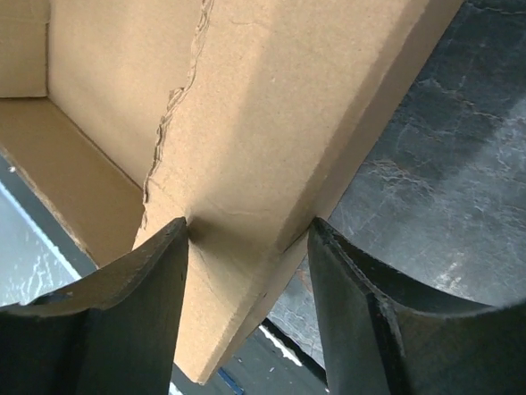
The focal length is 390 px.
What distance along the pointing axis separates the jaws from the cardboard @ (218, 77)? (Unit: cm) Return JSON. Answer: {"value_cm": 2.9}
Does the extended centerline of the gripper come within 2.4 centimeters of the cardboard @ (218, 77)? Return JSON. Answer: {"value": false}
